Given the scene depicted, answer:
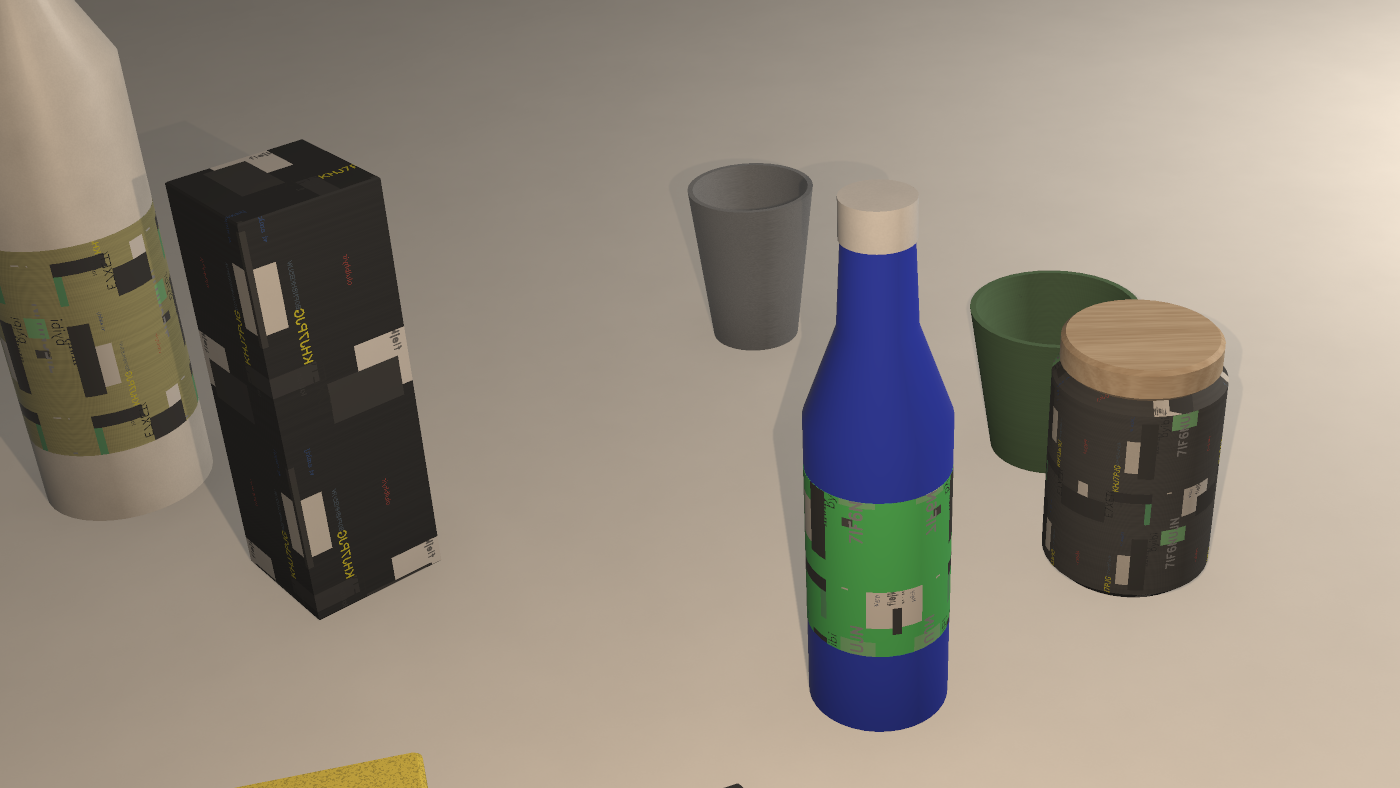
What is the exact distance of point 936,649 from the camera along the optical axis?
0.70 metres

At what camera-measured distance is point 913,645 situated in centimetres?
68.5

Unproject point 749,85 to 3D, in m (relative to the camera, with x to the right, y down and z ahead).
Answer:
(0.041, -0.258, 1.404)

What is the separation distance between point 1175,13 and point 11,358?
107.0 cm

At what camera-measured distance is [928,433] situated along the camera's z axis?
640 mm

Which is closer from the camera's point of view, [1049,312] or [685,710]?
[685,710]

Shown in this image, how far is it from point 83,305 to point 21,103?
10.4cm

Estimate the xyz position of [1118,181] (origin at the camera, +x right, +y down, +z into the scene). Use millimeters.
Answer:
(297, -151, 1190)

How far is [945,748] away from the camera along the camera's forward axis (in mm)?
694

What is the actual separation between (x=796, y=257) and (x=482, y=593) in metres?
0.29

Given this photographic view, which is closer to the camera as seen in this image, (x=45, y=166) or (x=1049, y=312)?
(x=45, y=166)

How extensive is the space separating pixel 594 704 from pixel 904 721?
13.4 cm

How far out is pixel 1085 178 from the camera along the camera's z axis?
1.20 m

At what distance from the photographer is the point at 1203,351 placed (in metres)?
0.73

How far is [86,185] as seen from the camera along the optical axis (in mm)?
796

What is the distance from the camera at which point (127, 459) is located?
863mm

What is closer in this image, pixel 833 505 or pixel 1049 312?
pixel 833 505
